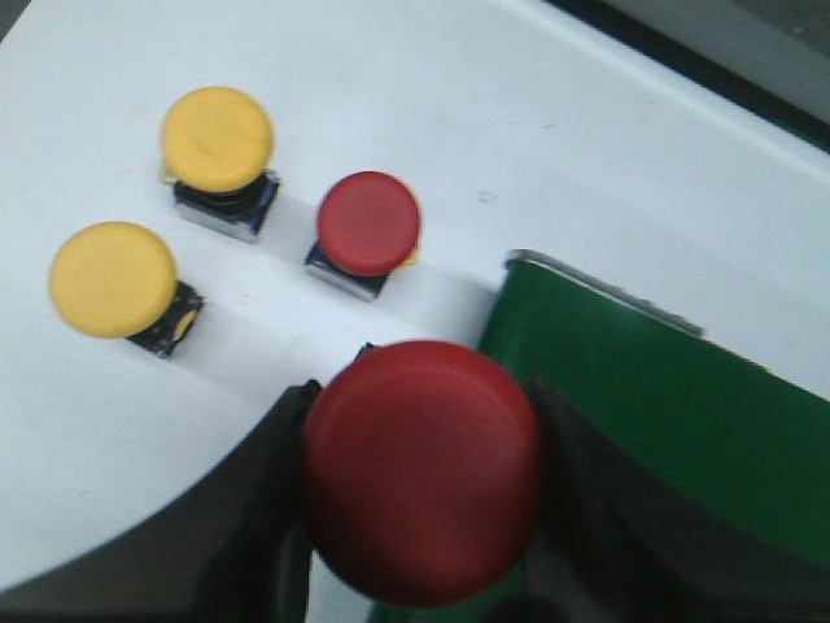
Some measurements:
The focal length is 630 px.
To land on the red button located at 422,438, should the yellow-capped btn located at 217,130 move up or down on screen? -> down
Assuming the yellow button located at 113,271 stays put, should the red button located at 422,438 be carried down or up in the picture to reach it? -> up
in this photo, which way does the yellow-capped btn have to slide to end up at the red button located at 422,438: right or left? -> right
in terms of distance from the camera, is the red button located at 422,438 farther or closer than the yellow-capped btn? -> closer
